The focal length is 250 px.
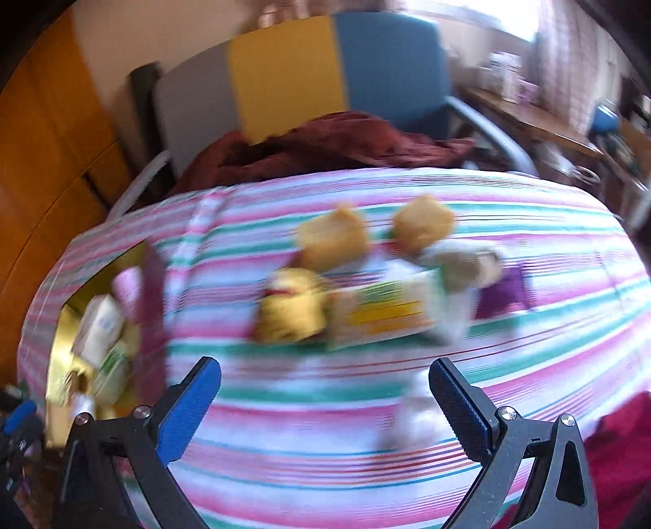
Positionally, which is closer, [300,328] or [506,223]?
[300,328]

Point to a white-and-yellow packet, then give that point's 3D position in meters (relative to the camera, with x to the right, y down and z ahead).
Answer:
(387, 315), at (0.051, 0.025, 0.198)

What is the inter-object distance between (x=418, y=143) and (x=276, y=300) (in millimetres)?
479

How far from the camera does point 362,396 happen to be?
0.193m

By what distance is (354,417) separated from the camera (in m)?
0.183

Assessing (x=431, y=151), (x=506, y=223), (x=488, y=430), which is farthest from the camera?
(x=431, y=151)

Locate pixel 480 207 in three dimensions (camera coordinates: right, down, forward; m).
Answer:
(0.226, -0.112, 0.299)

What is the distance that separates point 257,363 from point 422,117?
35.21 inches

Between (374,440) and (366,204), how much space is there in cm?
28.3

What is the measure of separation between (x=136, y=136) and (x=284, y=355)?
1529 mm

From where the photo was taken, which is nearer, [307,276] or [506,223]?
[307,276]

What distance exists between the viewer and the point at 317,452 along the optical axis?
0.169 metres

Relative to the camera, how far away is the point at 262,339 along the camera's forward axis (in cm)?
22.2

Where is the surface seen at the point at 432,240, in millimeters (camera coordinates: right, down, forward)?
(118, -49, 254)

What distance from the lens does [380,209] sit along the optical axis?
1.045ft

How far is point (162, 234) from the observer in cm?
37.3

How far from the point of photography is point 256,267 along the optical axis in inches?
11.39

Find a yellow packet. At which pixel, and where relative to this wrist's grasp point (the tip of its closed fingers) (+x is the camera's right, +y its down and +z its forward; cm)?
[293, 311], offset (-2.7, -1.4, 7.6)

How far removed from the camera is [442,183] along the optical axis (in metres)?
0.337
